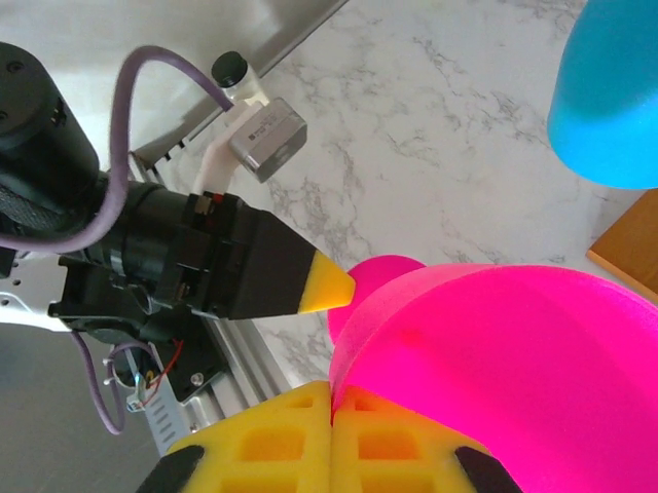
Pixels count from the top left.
> Tell me the distance between the spot at (220, 240) and the spot at (647, 167). Measure in cm. Return JSON.
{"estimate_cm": 20.8}
> What's the spatial distance between the spot at (293, 121) and the spot at (136, 31)? Measure in cm. Return JSON.
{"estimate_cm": 44.3}
> Out of the spot at (647, 167) and the spot at (136, 31), which is closer in? Return JSON.
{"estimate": "spot at (647, 167)"}
> Camera-to-spot at (352, 35) range? Measure in cm. Return JSON.
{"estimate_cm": 56.1}
> How much distance separates the camera from the spot at (118, 219)? Measure in cm. Return JSON.
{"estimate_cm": 22.0}
